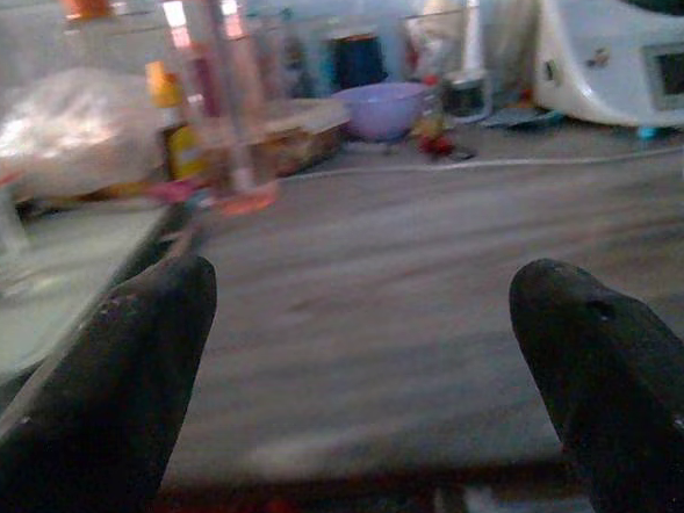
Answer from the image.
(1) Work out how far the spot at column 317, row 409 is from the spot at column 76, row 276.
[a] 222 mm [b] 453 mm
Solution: a
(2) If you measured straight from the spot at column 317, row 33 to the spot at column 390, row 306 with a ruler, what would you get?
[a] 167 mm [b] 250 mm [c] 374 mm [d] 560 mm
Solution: d
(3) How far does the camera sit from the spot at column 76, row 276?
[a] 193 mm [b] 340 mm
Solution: b
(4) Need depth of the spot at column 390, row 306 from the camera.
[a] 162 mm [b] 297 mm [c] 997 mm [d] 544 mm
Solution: b
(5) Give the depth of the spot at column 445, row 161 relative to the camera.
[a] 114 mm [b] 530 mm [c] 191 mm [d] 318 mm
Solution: b
